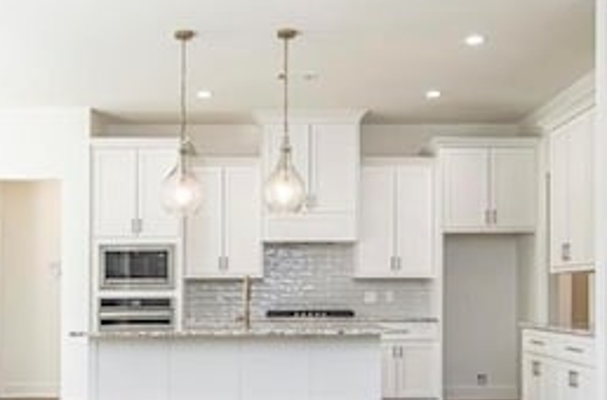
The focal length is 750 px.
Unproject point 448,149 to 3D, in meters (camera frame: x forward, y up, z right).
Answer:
(7.55, 0.47, 1.41)

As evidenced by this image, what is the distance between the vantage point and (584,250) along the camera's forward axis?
5549mm

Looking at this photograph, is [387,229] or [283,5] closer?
[283,5]

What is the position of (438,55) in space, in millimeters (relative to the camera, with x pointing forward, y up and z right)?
(5857, 1060, 1005)

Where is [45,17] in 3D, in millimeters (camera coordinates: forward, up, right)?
(4977, 1166, -1679)

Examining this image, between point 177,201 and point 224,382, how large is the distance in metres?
1.33

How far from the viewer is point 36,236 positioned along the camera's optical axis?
26.9 feet

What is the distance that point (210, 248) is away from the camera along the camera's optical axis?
7.31m

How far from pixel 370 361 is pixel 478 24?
2.37m

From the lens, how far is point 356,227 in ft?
24.1

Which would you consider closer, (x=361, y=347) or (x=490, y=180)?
(x=361, y=347)

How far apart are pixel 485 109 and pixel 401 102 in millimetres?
929

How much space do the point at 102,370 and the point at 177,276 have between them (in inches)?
81.2

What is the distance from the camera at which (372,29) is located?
5249 millimetres

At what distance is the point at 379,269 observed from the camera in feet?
24.4

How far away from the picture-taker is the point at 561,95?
23.1 ft

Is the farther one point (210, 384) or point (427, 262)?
point (427, 262)

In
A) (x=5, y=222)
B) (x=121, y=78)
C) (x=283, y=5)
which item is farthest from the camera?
(x=5, y=222)

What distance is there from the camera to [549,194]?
21.8ft

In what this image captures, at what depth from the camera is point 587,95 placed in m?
6.39

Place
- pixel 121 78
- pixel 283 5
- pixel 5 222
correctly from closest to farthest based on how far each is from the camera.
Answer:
pixel 283 5 < pixel 121 78 < pixel 5 222

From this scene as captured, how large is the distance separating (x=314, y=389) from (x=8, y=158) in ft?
12.9

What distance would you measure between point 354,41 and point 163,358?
8.53ft
